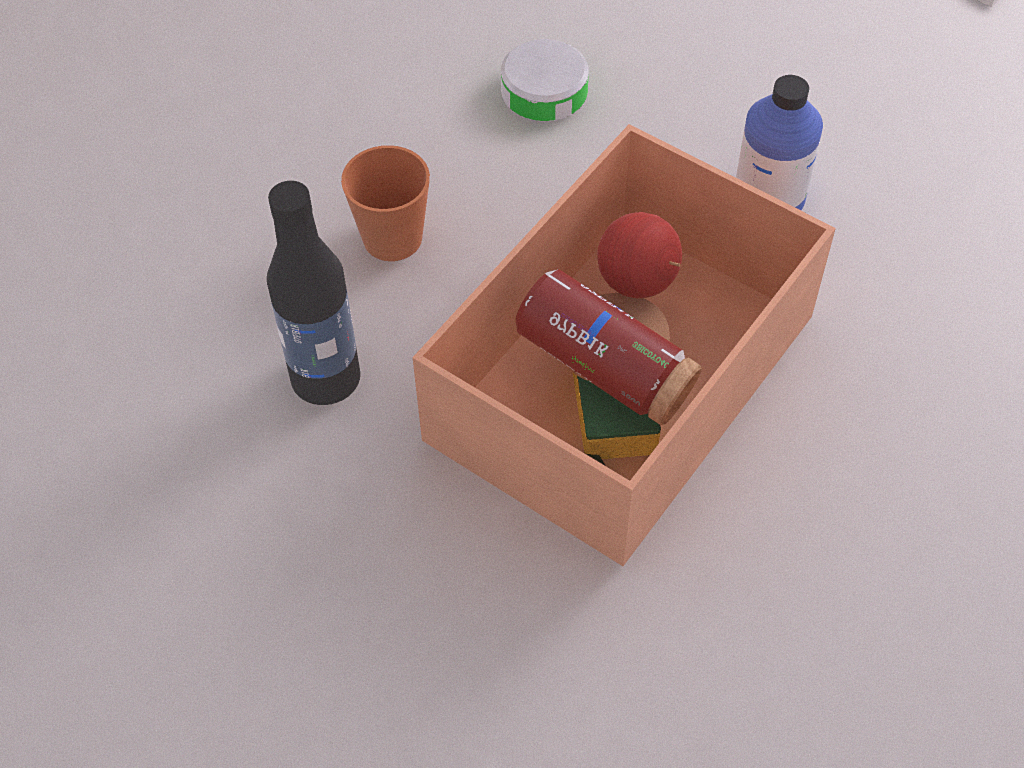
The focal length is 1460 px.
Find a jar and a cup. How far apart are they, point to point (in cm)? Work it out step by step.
Jar: at (606, 346), depth: about 112.6 cm
Cup: at (387, 189), depth: about 132.1 cm
Gap in the image plane: about 23.7 cm
Depth gap = 132.1 - 112.6 = 19.5 cm
Distance = sqrt(gap in the image plane^2 + depth gap^2) = sqrt(23.7^2 + 19.5^2) = 30.7 cm
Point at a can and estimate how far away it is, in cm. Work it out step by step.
Position in the image: (544, 80)
Edge pixels: (501, 80), (587, 80)
Size in the image = 587 - 501 = 86 px
Actual size: about 8.2 cm
Depth = focal length * actual size / size in the image = 1460 * 8.2 / 86 = 139.2 cm
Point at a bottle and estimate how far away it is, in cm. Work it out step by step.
Position in the image: (310, 302)
Edge pixels: (271, 301), (345, 284)
Size in the image = sqrt((345 - 271)^2 + (301 - 284)^2) = 76 px
Actual size: about 5.8 cm
Depth = focal length * actual size / size in the image = 1460 * 5.8 / 76 = 111.4 cm
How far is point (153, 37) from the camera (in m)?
1.485
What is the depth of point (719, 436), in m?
1.204
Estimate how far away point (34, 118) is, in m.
1.423
